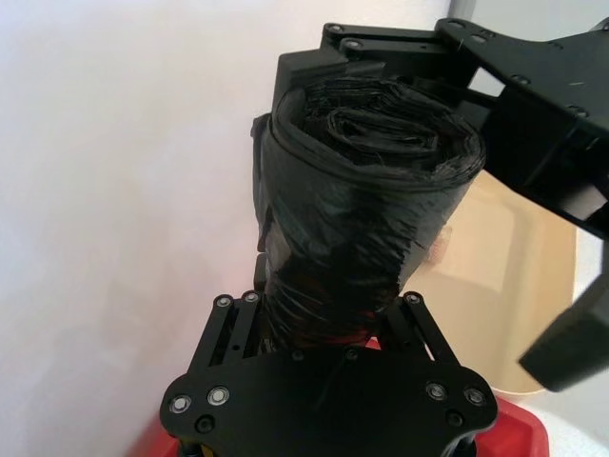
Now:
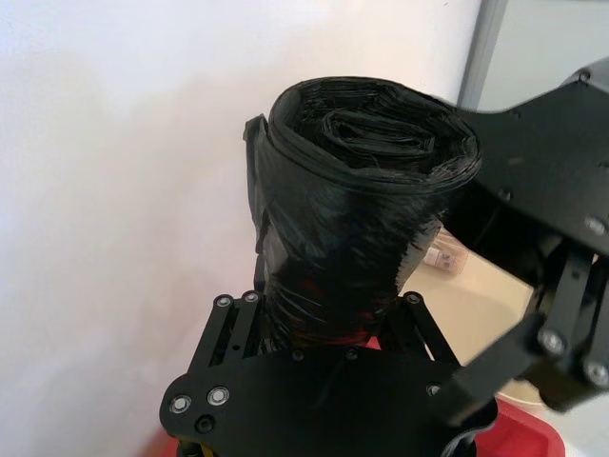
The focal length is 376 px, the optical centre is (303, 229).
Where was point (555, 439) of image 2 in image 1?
[539, 428]
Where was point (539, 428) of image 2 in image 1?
[523, 414]
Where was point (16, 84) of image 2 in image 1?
out of view
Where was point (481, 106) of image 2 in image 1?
hidden
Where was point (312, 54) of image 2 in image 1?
[298, 41]
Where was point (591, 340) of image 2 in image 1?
out of view
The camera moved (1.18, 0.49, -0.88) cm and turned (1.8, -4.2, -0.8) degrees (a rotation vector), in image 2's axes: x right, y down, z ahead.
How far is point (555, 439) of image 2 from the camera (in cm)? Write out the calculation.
Match in image 1: (539, 428)
Lens distortion: small
With the camera's turn undone = (539, 428) rotated by (-1.8, 4.2, 0.8) degrees = (581, 458)
Parallax in x = 581 − 555 = 26 px
Pixels from centre = 581 − 303 = 278 px
Depth = (focal length × move right − pixels from centre × move ahead) / parallax = (376 × 1.18 − 278 × (-0.88)) / 26 = (443.68 − (-244.64)) / 26 = 688.32 / 26 = 26.5 cm
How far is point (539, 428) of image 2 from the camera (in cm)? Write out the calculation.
Match in image 1: (523, 414)
Lens distortion: small
With the camera's turn undone = (523, 414) rotated by (-1.8, 4.2, 0.8) degrees = (563, 442)
Parallax in x = 563 − 539 = 24 px
Pixels from centre = 563 − 303 = 260 px
Depth = (focal length × move right − pixels from centre × move ahead) / parallax = (376 × 1.18 − 260 × (-0.88)) / 24 = (443.68 − (-228.8)) / 24 = 672.48 / 24 = 28.0 cm
